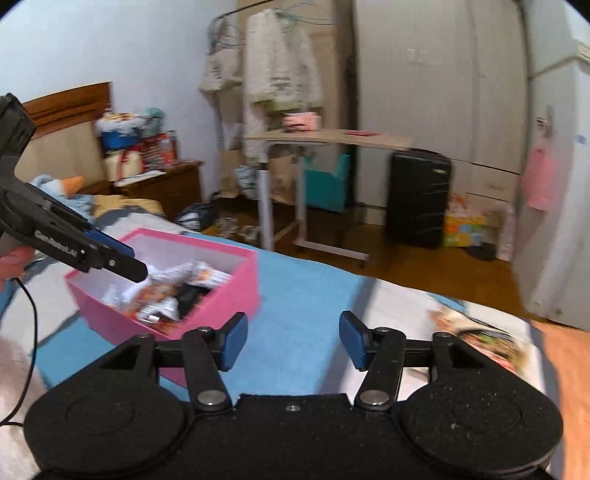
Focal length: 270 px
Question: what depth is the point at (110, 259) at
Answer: Approx. 17.5 cm.

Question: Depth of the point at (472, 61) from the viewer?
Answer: Approx. 96.5 cm.

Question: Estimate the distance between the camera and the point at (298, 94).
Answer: Approx. 133.2 cm.

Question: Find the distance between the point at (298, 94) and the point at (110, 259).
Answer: Approx. 147.3 cm.

